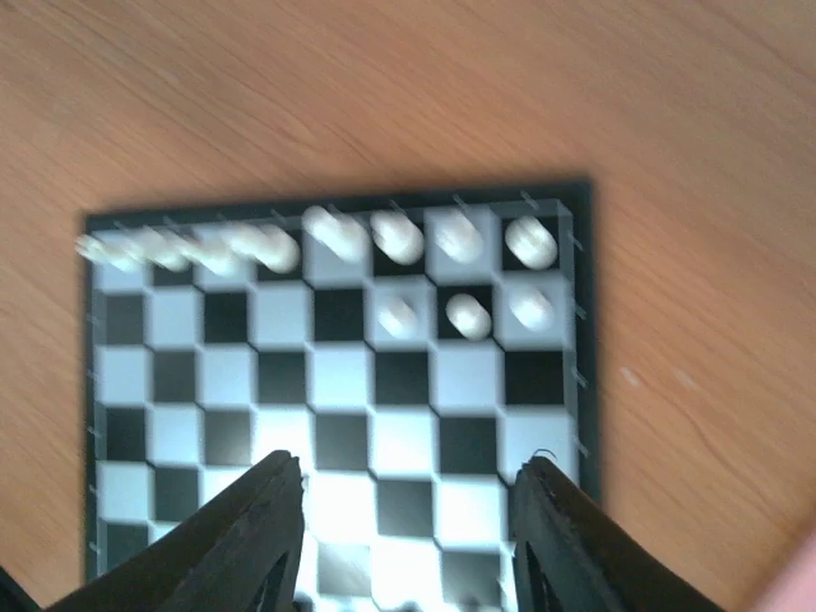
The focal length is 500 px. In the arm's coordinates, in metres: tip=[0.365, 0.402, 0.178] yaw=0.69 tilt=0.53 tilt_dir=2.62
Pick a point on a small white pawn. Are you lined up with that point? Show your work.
Small white pawn: at (466, 313)
Going straight down, the gripper lands at: (478, 390)
Error right in the picture ≈ -0.006 m
Error up in the picture ≈ 0.036 m
Picture right, in the arm's axes = (cos(yaw), sin(yaw)) = (cos(0.69), sin(0.69)) = (0.771, 0.637)
Picture up, in the arm's axes = (-sin(yaw), cos(yaw)) = (-0.637, 0.771)
Move = error right · picture right + error up · picture up = -0.006 · (0.771, 0.637) + 0.036 · (-0.637, 0.771) = (-0.028, 0.024) m
New position = tip + move = (0.365, 0.402) + (-0.028, 0.024) = (0.337, 0.426) m
Length of the move = √((-0.028)² + 0.024²) = 0.037 m
Lined up (within 0.02 m)? 0.037 ≥ 0.02, so no
